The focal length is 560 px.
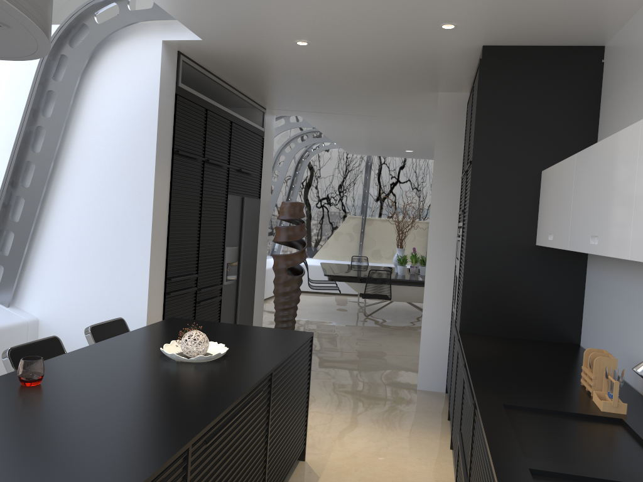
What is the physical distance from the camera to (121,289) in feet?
14.5

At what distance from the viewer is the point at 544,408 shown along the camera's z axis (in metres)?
2.37

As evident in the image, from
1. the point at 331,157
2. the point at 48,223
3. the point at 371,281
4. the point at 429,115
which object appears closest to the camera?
the point at 48,223

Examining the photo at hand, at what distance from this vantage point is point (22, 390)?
216 cm

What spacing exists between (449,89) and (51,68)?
11.3ft

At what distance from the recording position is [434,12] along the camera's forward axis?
11.1 ft

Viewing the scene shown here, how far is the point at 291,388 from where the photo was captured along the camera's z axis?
3.19m

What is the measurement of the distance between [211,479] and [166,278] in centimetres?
280

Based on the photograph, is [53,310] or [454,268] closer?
[53,310]

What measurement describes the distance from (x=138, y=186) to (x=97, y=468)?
312cm

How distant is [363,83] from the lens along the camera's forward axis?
523 cm

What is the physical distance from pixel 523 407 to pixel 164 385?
60.0 inches

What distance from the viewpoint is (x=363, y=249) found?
12.5m

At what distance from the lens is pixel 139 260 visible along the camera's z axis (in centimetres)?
439

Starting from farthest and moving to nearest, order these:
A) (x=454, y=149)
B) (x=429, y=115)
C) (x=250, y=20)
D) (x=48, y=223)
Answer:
(x=429, y=115), (x=454, y=149), (x=48, y=223), (x=250, y=20)

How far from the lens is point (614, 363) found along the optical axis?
2579 millimetres

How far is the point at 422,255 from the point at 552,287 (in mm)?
8677

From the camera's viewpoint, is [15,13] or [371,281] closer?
[15,13]

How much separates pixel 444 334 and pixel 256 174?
2.81 metres

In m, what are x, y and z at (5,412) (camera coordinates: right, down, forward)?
(-1.09, 0.59, 1.92)

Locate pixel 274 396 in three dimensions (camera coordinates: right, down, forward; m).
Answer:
(-0.24, 0.79, 2.83)

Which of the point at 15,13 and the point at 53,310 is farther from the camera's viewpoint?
the point at 53,310

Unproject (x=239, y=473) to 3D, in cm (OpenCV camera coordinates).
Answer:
(-34, 97, 233)
